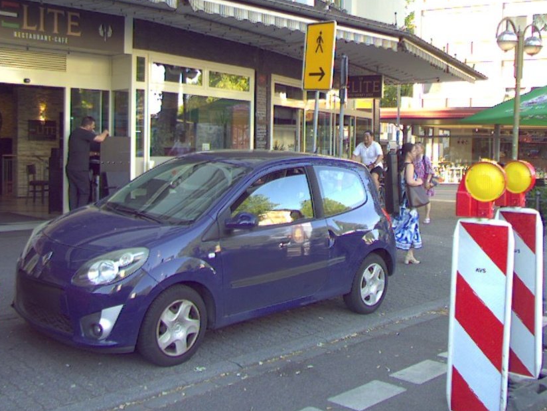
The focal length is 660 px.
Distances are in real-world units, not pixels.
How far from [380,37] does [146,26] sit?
4.38m

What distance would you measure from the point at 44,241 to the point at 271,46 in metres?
10.2

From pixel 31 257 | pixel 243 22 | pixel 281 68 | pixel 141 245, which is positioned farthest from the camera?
pixel 281 68

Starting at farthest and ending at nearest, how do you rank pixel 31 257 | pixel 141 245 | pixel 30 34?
pixel 30 34, pixel 31 257, pixel 141 245

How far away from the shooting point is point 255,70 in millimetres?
13883

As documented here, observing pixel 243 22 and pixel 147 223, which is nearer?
pixel 147 223

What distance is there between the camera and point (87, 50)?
11111 millimetres

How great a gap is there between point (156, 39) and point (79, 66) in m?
1.43

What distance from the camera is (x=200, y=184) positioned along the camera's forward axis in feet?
17.2

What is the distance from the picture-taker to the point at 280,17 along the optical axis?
34.2ft

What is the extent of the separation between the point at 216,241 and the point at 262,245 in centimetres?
49

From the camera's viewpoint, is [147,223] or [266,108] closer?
[147,223]

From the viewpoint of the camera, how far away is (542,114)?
17.9 metres

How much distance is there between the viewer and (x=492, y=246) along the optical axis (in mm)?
10542

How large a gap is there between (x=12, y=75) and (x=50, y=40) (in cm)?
92

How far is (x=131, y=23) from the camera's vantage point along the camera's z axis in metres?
10.9

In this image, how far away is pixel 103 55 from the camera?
11.4 m

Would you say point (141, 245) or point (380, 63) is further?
point (380, 63)

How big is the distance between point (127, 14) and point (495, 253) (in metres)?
6.88

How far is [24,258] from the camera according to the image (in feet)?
16.3

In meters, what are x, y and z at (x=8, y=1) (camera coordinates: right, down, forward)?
(-3.94, -2.90, 9.39)

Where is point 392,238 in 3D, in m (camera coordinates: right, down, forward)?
(1.14, 0.30, 6.50)

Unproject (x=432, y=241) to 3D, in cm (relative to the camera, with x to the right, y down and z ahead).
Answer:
(253, 54, 1083)
